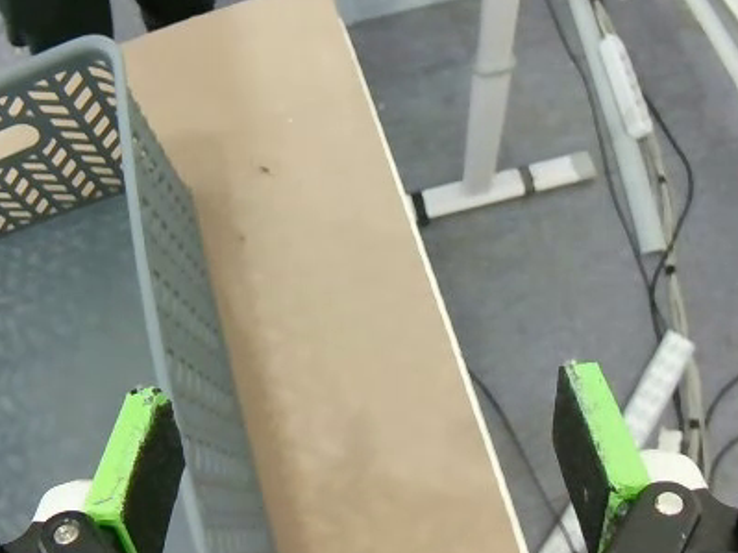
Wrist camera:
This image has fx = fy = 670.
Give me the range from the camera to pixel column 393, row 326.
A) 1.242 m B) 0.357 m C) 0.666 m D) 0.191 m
B

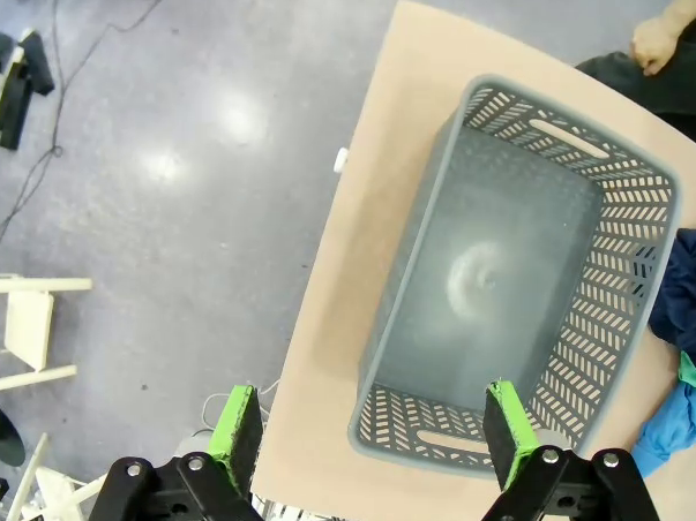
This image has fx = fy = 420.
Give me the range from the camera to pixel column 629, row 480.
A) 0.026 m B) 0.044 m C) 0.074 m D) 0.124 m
C

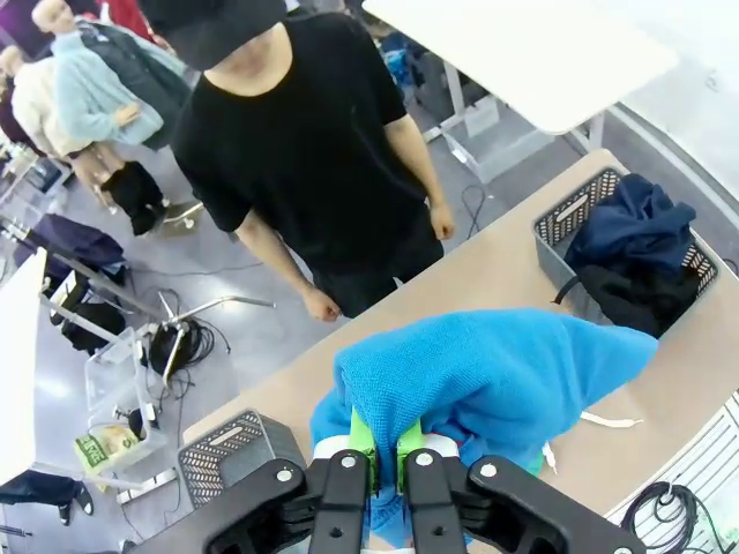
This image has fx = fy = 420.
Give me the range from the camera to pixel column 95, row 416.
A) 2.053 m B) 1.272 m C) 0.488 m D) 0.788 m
A

